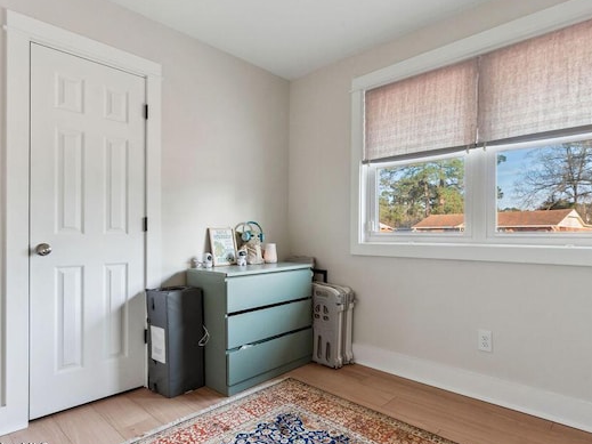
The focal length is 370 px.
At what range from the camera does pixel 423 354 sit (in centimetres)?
249

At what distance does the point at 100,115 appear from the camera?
229 centimetres

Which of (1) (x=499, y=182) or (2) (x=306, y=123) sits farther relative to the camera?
(2) (x=306, y=123)

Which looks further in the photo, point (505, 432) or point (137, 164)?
point (137, 164)

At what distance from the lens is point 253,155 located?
10.4 feet

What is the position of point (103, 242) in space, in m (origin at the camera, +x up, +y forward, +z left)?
(-0.13, 2.29, 1.18)

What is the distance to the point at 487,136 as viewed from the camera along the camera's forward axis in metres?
2.26

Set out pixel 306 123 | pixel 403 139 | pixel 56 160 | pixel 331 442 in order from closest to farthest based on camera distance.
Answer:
pixel 331 442
pixel 56 160
pixel 403 139
pixel 306 123

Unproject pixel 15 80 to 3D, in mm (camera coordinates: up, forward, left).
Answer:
(737, 1972, 1462)

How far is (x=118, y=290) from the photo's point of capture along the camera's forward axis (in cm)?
235

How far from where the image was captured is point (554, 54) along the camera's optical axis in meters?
2.01

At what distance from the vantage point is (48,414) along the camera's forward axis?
6.72 ft

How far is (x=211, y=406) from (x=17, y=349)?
106 centimetres

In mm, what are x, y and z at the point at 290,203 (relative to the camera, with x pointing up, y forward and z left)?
(170, 3446, 50)

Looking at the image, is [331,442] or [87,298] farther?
[87,298]

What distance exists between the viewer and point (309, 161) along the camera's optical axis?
129 inches

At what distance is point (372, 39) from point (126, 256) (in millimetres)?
2306

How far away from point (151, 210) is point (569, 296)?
2.56 m

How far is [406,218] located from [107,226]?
2.04m

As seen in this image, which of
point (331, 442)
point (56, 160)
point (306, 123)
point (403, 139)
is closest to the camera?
point (331, 442)

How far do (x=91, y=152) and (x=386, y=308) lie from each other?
223 cm

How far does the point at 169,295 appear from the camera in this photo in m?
2.28

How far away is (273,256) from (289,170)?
877 mm
